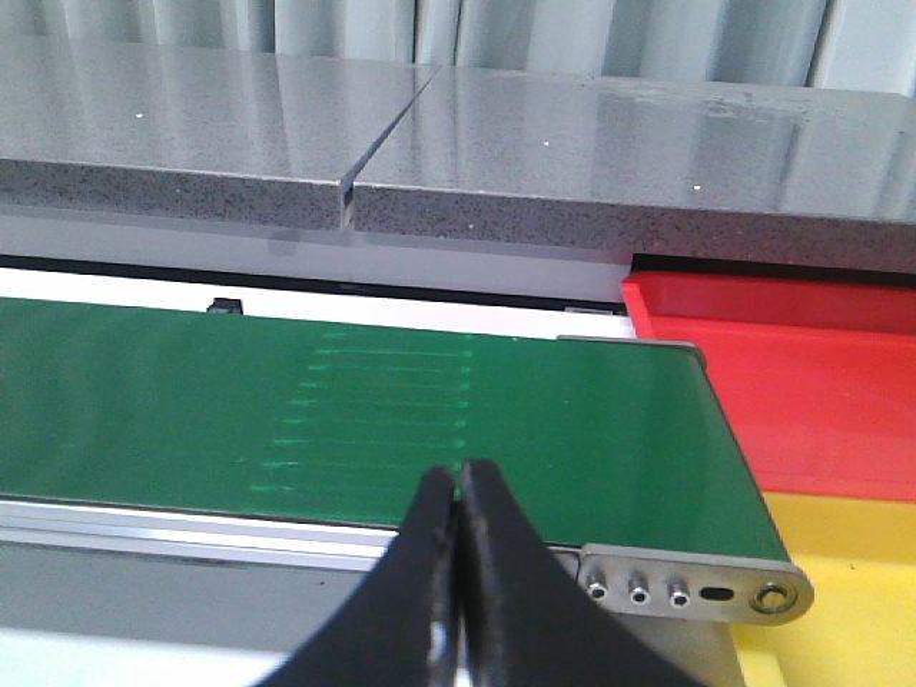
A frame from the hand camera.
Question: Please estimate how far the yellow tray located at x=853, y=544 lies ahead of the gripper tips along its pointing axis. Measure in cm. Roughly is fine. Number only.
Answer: 18

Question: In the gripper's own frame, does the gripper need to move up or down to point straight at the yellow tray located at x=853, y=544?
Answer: down

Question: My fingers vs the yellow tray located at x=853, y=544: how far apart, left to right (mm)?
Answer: right 186

